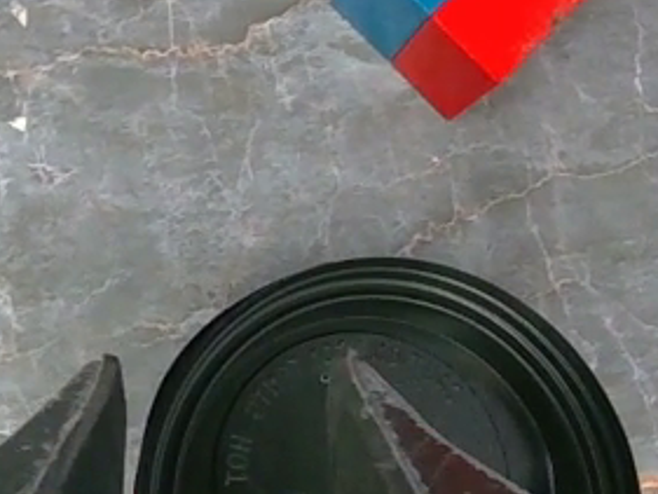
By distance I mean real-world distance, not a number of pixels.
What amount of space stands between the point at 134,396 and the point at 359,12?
0.10 metres

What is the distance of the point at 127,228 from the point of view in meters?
0.21

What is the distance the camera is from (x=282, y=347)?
0.19 meters

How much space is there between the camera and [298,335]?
195mm

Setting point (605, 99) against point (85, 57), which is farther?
point (605, 99)

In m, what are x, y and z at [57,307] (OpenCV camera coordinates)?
(-0.058, 0.013, 0.211)

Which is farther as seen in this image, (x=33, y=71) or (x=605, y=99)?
(x=605, y=99)

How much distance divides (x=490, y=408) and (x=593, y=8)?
10.1 cm

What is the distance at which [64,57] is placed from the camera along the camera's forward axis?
0.22m

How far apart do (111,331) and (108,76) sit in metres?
0.06

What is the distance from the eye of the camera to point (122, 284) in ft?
0.70

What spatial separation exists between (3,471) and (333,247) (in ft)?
0.43

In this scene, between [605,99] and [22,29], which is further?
[605,99]

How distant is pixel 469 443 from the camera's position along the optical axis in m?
0.20

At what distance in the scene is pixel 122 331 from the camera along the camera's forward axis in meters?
0.21

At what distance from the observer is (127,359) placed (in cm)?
21.2

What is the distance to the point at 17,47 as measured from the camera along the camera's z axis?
0.21 m

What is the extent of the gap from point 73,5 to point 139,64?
19 millimetres

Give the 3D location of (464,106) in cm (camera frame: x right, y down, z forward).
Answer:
(2.8, -3.0, 22.0)

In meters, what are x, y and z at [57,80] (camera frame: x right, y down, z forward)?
(-0.059, -0.036, 0.216)
